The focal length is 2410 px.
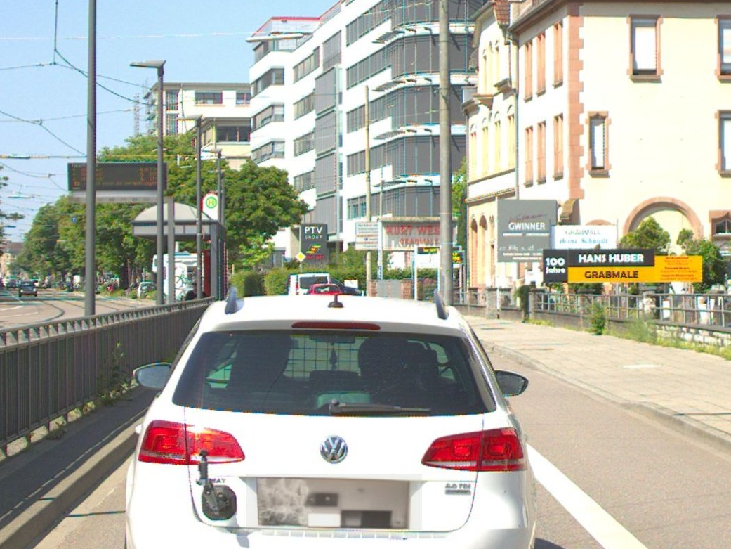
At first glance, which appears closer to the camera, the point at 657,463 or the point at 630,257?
the point at 657,463

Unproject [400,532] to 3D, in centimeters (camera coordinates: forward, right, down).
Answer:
(920, 13, 98)

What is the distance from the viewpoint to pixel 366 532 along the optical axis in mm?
9206

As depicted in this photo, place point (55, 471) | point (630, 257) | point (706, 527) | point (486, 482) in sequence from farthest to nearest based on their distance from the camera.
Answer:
point (630, 257) > point (55, 471) > point (706, 527) > point (486, 482)

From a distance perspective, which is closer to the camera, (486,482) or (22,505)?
(486,482)

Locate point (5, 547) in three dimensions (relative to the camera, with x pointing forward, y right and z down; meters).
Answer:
(12.90, -1.93, 1.45)

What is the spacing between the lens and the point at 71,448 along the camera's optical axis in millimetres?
20270

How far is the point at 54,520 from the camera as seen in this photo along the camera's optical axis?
564 inches

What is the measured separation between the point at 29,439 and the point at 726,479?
5.55 meters

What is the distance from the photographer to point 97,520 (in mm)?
15734

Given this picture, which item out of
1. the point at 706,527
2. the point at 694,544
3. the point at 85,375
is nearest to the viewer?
the point at 694,544

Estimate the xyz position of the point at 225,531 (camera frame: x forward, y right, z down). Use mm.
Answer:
(9071, -525, 959)

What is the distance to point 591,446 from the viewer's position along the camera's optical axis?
2269 centimetres

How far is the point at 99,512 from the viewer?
16239 millimetres

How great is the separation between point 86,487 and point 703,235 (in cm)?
5932

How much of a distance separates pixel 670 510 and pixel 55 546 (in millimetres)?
4814

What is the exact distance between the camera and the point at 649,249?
74012 millimetres

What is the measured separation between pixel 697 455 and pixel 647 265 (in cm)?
4978

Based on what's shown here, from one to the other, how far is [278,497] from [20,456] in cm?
872

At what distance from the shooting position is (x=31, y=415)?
18481mm

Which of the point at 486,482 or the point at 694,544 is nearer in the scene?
the point at 486,482

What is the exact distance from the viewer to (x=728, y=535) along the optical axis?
50.4 ft

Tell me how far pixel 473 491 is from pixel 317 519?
60 centimetres
